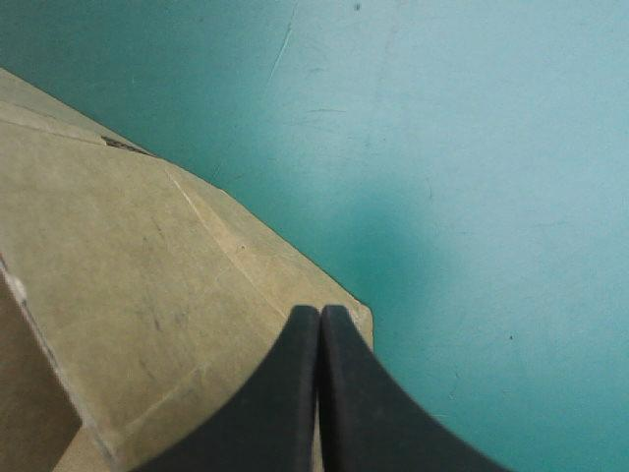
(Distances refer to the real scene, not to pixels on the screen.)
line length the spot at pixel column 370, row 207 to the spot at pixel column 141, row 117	133 millimetres
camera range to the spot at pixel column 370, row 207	252 millimetres
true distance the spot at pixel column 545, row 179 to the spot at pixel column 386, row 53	100 millimetres
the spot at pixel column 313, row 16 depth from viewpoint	250 millimetres
